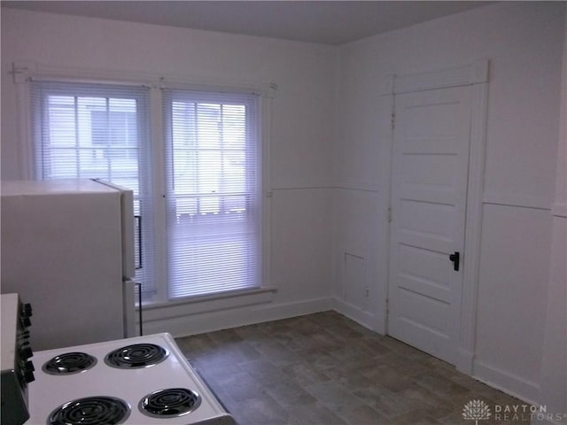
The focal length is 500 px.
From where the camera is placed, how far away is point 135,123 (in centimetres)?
407

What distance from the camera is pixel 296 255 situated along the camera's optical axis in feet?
16.2

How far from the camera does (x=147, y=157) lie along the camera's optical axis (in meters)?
4.15

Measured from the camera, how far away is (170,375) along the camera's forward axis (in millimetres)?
1733

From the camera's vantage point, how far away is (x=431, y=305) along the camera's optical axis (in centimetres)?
400

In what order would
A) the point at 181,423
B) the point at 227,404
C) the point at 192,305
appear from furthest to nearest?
the point at 192,305
the point at 227,404
the point at 181,423

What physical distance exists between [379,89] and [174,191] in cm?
201

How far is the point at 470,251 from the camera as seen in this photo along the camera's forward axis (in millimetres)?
3605

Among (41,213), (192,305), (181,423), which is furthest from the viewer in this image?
(192,305)

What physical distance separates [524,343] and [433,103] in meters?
1.86

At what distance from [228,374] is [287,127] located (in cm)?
231

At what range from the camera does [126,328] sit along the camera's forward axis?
213 centimetres

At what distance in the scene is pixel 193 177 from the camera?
4355 mm

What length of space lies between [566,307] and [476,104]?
150 centimetres

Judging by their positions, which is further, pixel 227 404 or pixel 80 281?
pixel 227 404

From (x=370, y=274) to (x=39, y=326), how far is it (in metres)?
3.24

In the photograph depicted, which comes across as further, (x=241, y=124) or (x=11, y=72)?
(x=241, y=124)

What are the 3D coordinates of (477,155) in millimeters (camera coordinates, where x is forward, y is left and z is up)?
(3504, -1371, 403)

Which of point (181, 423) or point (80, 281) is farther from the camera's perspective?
point (80, 281)

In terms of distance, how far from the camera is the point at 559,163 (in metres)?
2.76

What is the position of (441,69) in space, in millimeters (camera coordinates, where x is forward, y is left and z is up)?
(3779, -1203, 1088)

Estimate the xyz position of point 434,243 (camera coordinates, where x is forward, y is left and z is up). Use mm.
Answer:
(3934, -1196, -242)

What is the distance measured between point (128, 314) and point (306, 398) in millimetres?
1686
